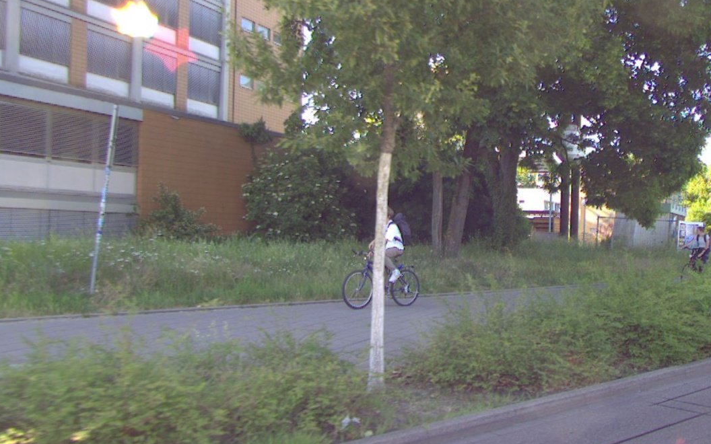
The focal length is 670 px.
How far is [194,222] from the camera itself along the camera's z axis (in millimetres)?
22599

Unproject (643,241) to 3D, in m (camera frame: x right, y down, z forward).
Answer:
(12.46, 0.80, 27.76)

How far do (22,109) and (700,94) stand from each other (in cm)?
2003

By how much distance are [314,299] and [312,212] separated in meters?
13.3

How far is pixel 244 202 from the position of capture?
2612 cm

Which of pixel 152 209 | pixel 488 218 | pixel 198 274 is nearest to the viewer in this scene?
pixel 198 274

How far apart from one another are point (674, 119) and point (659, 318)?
1660 cm

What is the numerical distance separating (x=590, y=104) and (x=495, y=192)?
744 cm

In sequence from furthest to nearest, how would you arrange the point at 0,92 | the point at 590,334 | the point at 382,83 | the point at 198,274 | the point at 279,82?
the point at 0,92 → the point at 198,274 → the point at 590,334 → the point at 279,82 → the point at 382,83

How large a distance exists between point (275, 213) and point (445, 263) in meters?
9.92

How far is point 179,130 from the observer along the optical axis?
23641 mm

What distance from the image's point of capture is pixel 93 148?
21.3m

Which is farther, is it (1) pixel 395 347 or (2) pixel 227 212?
(2) pixel 227 212

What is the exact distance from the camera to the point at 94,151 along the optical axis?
21.3 meters

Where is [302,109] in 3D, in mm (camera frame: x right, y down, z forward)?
(-482, -1021, 6438)

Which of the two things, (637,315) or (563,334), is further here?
(637,315)

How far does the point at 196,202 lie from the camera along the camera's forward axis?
24.2 m

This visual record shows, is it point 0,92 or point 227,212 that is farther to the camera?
point 227,212

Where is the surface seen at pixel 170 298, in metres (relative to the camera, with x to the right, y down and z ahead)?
(-2.93, 1.18, 11.06)

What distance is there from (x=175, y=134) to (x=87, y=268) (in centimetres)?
1246

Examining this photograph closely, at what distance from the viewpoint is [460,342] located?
22.6ft

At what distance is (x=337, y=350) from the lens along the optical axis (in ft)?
26.0

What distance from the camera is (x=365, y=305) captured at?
1156 cm
